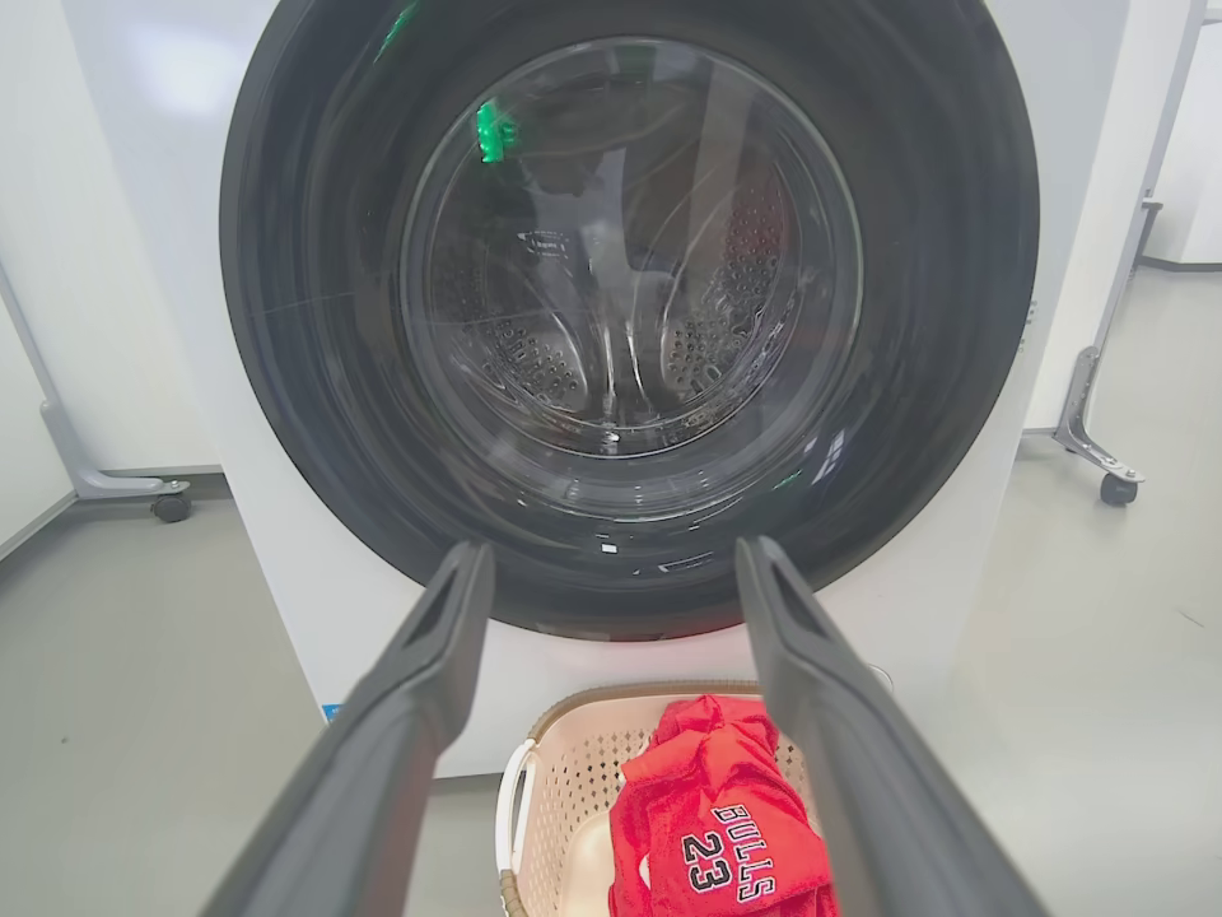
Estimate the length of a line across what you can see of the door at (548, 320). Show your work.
Real size ≈ 46.4 cm
Endpoints: (232, 320), (1022, 320)
Size in the image = 1022 - 232 = 790 px
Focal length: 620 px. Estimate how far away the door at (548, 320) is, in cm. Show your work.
Depth = focal length × real size / size in the image = 620 × 46.4 / 790 = 36.4 cm
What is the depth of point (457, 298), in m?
0.408
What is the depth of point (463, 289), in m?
0.408
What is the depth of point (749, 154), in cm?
37.5
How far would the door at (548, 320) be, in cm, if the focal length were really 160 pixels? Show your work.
Depth = focal length × real size / size in the image = 160 × 46.4 / 790 = 9.4 cm
